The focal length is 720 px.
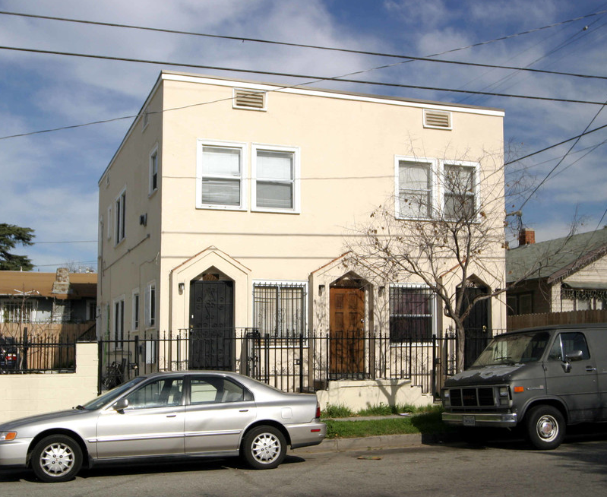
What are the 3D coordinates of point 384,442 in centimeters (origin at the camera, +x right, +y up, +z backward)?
(139, -331, -1228)

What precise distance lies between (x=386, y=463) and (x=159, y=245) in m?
7.67

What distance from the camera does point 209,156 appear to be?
16239 millimetres

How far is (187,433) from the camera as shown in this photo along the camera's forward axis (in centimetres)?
948

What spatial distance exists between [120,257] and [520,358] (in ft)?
40.6

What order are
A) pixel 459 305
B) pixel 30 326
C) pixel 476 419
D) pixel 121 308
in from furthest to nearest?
pixel 30 326 > pixel 121 308 > pixel 459 305 > pixel 476 419

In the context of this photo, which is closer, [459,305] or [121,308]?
[459,305]

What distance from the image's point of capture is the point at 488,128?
18239mm

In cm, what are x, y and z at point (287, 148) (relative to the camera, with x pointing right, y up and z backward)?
(-37, 230, -1664)

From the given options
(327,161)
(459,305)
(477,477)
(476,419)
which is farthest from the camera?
(327,161)

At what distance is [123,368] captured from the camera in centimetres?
1756

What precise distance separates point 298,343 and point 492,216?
553cm

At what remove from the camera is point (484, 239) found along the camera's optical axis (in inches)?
657

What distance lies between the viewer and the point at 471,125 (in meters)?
18.1

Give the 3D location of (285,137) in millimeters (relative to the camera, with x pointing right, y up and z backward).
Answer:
(-419, 2541, -16648)

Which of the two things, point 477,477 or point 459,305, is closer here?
point 477,477

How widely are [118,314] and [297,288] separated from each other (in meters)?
6.93

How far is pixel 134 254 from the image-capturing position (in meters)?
18.5

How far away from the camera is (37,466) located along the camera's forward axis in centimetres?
903

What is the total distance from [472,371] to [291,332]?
5008 millimetres

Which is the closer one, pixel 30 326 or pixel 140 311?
pixel 140 311

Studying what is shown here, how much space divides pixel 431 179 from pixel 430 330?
143 inches

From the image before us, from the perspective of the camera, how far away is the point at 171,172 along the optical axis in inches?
622
